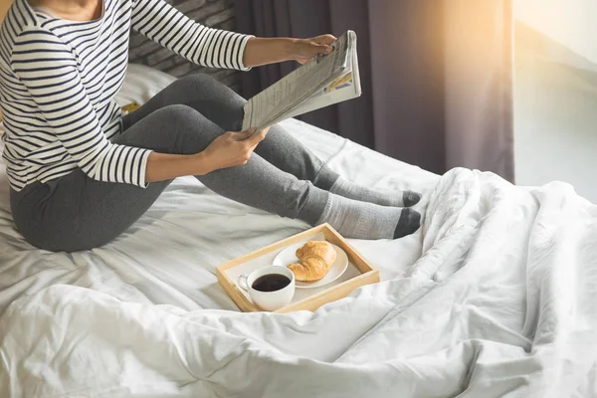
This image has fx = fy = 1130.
- The wooden tray — real length? I need it in m.
- Around 0.38 meters long.
- Give me a length estimate for the long sleeve @ <72, 109>. I need it in m.
- It's 0.45 meters long.
- How much length does the white plate have? I need it in m.
- I make the white plate about 0.18 meters.
- Would you mind estimating how wide the gray sock @ <368, 219> is? I need it in m.
- It measures about 0.09 meters.
- Is the long sleeve @ <72, 109>'s width bigger than 0.07 meters? Reply YES or NO.
- YES
